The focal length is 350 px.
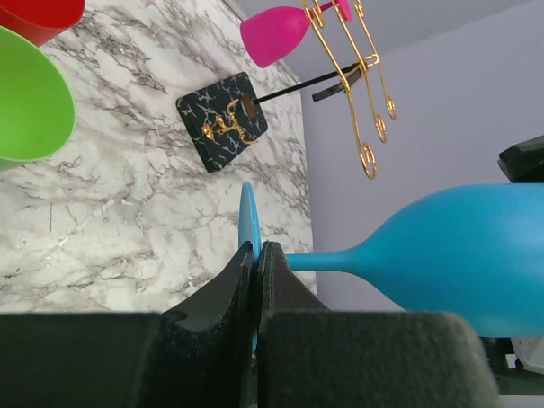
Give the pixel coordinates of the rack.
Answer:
(351, 75)

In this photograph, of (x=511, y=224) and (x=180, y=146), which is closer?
(x=511, y=224)

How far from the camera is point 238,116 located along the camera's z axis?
2.359 feet

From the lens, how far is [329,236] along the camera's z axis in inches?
39.20

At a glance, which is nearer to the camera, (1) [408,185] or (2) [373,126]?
(1) [408,185]

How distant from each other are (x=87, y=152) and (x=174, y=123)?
0.175 m

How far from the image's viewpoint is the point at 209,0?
74.6 centimetres

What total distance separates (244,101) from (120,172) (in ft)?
1.194

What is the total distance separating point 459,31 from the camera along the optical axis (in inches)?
37.21

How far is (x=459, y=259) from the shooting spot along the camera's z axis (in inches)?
6.19

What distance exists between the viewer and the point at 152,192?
508mm

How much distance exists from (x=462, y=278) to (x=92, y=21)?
20.92 inches

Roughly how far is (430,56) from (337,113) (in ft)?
0.972

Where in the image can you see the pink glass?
(274, 34)

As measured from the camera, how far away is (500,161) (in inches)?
10.17

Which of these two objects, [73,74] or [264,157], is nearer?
[73,74]

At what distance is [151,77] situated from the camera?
550mm

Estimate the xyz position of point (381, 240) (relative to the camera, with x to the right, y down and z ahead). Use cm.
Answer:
(5.4, 1.8, 17.2)

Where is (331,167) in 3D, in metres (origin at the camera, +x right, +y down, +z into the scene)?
(0.175, -0.108, 1.041)
